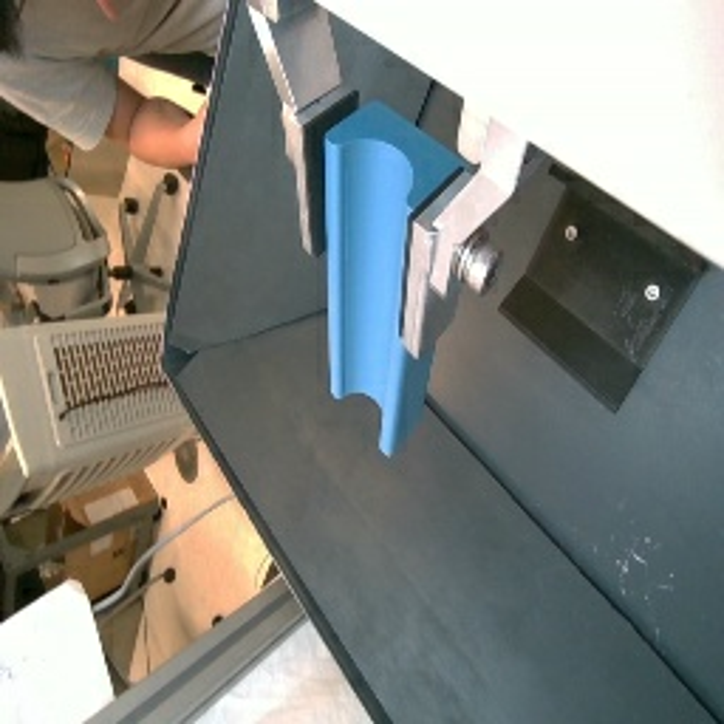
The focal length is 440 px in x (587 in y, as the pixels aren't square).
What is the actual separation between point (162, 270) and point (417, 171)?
7.682 feet

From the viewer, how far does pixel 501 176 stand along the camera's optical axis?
0.320 ft

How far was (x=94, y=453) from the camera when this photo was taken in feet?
4.24

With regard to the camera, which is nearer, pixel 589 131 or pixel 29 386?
pixel 589 131

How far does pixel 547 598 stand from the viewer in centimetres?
41.2

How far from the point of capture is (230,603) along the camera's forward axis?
6.858 feet

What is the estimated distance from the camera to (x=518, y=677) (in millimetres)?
394

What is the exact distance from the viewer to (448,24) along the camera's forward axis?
76mm

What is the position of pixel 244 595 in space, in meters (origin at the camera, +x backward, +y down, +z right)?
(-2.005, 0.799, -0.498)

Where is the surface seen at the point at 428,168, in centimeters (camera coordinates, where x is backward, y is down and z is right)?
(-12.1, -4.0, 2.0)

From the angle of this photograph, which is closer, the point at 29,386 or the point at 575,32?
the point at 575,32

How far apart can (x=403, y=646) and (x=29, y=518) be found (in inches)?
113.20

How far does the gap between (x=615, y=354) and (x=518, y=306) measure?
86 millimetres

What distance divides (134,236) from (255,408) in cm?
206.2

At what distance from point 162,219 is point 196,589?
143.2 centimetres

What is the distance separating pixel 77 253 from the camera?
161.6 centimetres

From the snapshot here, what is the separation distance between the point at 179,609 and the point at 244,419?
2279 mm

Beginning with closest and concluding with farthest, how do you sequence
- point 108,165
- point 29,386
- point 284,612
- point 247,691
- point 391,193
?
point 391,193, point 247,691, point 284,612, point 29,386, point 108,165

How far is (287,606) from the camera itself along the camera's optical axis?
1.623ft

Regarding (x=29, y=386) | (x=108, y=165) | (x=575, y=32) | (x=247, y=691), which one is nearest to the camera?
(x=575, y=32)

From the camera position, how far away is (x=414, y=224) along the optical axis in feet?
0.35

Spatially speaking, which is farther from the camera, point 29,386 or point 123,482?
point 123,482

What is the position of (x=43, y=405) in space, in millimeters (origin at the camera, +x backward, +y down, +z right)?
(-1219, 92, -864)
